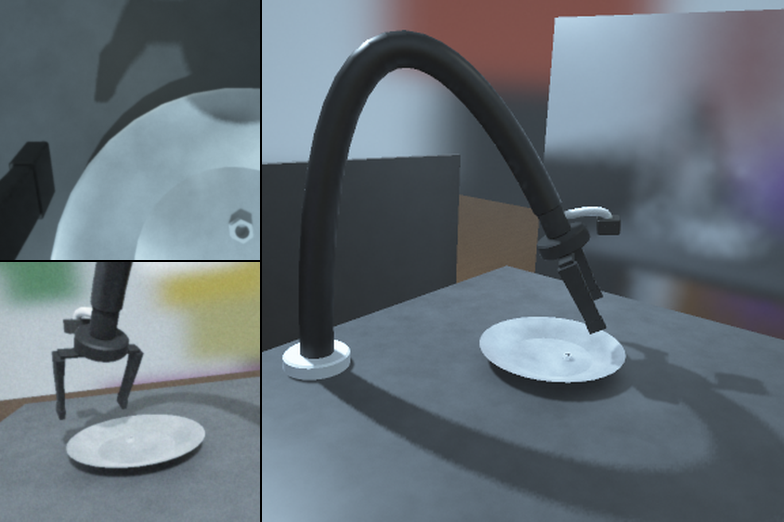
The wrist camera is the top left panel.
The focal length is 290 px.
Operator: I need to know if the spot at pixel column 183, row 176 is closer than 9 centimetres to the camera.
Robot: no
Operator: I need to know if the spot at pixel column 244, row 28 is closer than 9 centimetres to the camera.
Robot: no
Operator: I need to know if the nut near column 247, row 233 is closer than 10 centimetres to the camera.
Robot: no
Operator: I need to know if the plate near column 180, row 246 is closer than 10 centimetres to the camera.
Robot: no
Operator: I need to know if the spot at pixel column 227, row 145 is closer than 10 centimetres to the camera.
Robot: no
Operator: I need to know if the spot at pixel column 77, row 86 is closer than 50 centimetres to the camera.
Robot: yes
